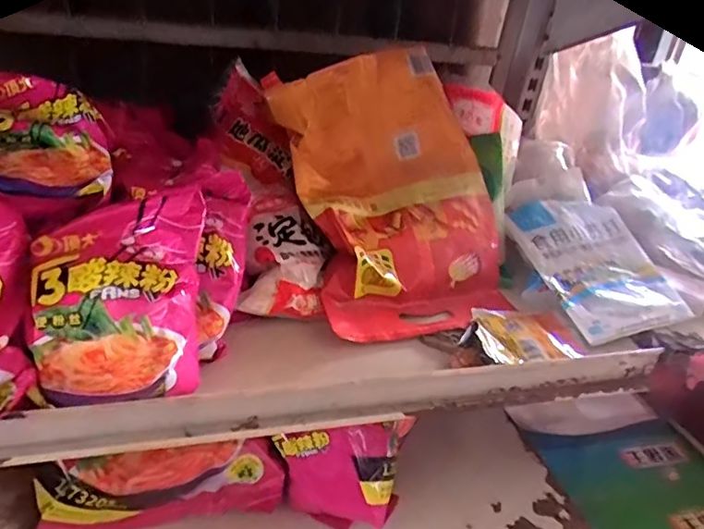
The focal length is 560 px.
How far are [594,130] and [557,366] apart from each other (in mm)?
356

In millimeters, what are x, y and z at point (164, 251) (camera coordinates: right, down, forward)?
(-130, -9, 387)

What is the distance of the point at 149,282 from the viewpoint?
1.213 feet

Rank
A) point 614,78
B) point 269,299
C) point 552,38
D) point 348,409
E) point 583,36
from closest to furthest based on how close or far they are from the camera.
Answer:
point 348,409, point 269,299, point 583,36, point 552,38, point 614,78

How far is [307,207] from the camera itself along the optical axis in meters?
0.50

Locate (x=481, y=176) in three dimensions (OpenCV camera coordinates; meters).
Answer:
(0.133, -0.090, 0.571)

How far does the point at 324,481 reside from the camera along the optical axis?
0.52m

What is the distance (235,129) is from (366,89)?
0.14 meters

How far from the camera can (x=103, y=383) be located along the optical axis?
1.166 ft

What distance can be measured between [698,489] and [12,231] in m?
0.80

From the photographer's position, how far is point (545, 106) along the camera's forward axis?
660 mm

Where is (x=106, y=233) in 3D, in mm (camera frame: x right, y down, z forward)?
(-172, -22, 392)

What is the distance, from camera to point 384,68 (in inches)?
20.75

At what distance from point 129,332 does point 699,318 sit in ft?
1.70

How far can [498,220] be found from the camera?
1.932ft

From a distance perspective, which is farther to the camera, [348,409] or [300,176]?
[300,176]

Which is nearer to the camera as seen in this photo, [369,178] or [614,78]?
[369,178]

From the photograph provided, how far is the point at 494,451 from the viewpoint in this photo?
0.64 meters

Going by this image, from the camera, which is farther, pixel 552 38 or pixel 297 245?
pixel 552 38

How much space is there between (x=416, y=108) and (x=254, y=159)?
169mm

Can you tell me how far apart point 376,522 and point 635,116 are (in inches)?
21.81

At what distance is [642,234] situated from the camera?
58.8cm

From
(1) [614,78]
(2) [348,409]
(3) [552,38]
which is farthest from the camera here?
(1) [614,78]
